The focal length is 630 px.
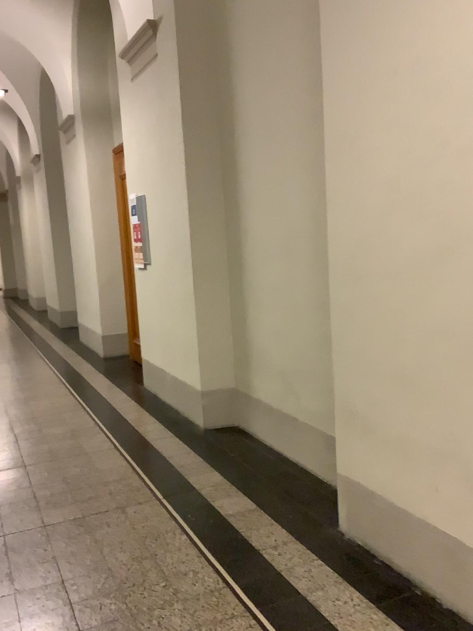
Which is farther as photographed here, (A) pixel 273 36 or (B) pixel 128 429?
(B) pixel 128 429

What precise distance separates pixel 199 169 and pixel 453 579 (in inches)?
125

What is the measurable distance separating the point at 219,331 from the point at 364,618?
2.58 metres

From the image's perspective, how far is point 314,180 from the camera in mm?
3468

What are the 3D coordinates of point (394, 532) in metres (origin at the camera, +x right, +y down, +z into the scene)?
(0.66, 0.91, 2.64)

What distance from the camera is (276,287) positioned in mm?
3971

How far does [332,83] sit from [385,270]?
847 millimetres

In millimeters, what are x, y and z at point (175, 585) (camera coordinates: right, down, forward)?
(-252, 1120, 2608)

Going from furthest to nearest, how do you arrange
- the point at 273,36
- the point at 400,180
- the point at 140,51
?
the point at 140,51 > the point at 273,36 > the point at 400,180

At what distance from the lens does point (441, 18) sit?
209cm

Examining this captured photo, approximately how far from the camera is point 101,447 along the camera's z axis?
4390 mm

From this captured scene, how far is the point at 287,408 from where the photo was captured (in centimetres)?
399

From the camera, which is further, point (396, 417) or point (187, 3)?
point (187, 3)

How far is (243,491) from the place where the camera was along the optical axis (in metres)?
3.54

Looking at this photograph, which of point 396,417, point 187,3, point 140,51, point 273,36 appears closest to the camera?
point 396,417

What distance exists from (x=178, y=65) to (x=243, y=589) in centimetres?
352

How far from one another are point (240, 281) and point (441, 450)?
2.40m

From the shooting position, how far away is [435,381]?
2314 mm

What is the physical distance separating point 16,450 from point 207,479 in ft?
4.97

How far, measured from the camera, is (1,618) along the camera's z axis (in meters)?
2.44

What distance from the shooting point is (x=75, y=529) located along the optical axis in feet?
10.4

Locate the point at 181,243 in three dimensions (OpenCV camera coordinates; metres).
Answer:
(-0.41, -0.55, 4.76)

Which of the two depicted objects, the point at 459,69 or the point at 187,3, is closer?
the point at 459,69
